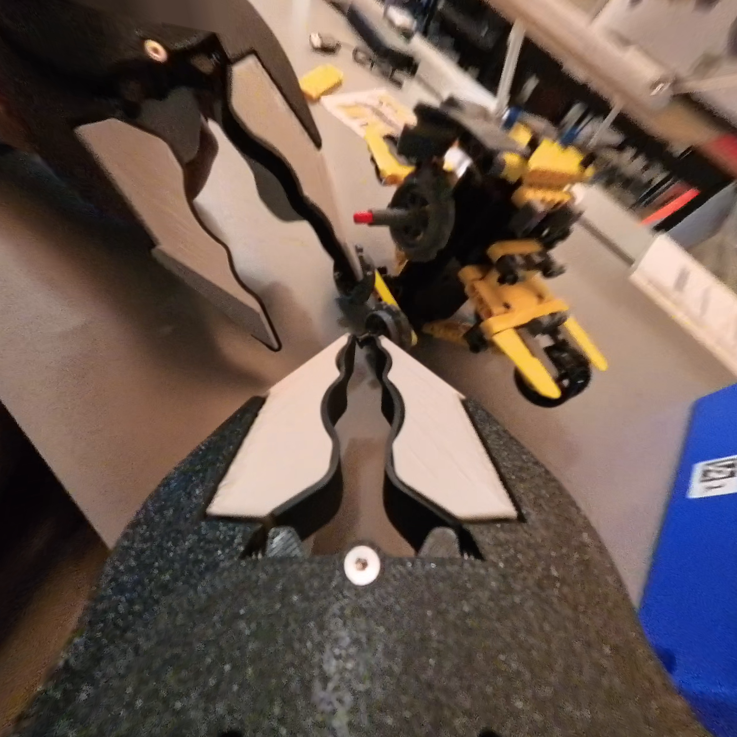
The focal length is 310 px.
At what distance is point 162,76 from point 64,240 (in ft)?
0.368

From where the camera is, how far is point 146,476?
13.6 centimetres

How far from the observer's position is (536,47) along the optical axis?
1.280 m

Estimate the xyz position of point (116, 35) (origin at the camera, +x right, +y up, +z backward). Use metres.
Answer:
(-0.084, 0.111, -0.103)

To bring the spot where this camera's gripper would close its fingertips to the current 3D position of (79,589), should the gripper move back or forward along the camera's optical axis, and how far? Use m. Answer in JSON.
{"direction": "forward", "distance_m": 0.033}

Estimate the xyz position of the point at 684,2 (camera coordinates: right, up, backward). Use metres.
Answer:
(0.261, 0.301, -0.255)

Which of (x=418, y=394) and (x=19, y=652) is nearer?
(x=418, y=394)

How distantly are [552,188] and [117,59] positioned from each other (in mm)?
178

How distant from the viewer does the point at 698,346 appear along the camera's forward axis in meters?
0.378

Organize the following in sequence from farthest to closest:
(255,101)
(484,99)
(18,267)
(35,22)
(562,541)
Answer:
(484,99)
(18,267)
(255,101)
(35,22)
(562,541)

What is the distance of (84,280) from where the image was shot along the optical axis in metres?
0.165

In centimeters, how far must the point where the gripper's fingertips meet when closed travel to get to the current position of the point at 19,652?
26.4

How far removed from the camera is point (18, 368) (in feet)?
0.452

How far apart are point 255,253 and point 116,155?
106 millimetres

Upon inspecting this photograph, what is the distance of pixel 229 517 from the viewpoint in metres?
0.063

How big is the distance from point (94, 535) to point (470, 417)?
0.773 ft

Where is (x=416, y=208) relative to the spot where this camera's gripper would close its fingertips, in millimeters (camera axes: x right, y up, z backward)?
(22, 59, 11)

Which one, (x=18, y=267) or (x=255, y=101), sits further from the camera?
(x=18, y=267)

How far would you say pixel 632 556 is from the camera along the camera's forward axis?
201 mm

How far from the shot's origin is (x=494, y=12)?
56.24 inches

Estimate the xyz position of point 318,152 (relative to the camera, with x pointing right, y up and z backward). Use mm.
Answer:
(-24, 104, -148)

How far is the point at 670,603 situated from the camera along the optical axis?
172 mm

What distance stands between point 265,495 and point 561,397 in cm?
14.9

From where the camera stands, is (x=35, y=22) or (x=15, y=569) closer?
(x=35, y=22)

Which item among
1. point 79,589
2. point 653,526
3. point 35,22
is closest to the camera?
point 35,22

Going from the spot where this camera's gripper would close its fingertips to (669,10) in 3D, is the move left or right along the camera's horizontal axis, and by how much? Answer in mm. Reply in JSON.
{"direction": "right", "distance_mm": 253}
